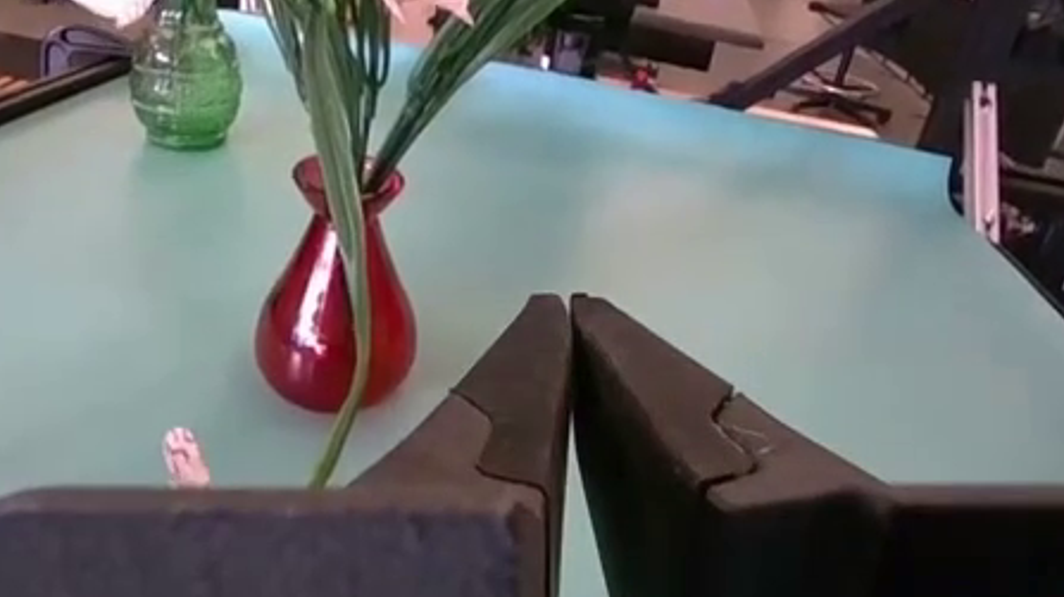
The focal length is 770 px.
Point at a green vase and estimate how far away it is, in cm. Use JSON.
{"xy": [186, 70], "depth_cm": 52.2}
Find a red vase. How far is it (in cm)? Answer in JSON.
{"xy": [308, 343], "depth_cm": 31.6}
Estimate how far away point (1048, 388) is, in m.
0.42
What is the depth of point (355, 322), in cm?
30.3
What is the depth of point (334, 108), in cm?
25.1
